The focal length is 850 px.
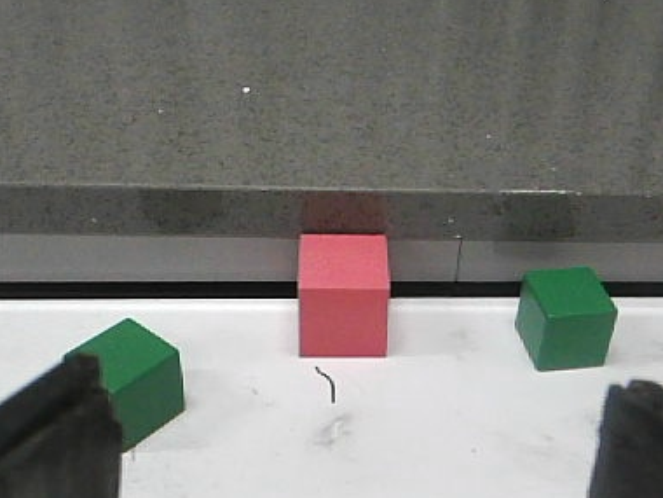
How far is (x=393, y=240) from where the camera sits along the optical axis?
0.61 m

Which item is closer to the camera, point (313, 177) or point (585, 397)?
point (585, 397)

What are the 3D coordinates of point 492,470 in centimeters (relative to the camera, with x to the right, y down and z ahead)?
(9.5, 13.0, 50.3)

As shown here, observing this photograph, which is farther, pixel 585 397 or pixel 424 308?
pixel 424 308

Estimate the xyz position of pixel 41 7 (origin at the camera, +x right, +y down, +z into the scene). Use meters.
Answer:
(-0.277, -0.231, 0.835)

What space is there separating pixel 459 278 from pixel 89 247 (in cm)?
26.7

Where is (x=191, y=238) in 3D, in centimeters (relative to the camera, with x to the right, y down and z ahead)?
(-9.9, -0.7, 60.8)

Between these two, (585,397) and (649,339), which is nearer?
(585,397)

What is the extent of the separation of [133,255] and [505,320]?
270mm

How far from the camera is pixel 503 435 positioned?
0.53 metres

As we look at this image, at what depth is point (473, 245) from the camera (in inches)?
24.12

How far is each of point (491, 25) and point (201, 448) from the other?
51.7 cm

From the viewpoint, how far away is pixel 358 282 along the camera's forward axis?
1.804 ft

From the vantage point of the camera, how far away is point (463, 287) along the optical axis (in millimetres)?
643

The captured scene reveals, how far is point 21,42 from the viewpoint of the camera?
2.506 ft

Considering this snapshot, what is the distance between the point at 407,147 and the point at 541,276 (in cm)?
13.7

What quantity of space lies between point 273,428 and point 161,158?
20.9 centimetres

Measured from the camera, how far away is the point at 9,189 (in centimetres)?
57.9

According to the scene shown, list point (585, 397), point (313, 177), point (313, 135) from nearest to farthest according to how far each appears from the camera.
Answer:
point (585, 397) → point (313, 177) → point (313, 135)

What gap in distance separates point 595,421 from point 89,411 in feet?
1.58

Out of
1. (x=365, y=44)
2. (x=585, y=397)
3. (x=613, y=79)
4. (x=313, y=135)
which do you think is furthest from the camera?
(x=365, y=44)

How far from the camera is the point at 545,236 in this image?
23.82 inches

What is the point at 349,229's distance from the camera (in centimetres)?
60.0
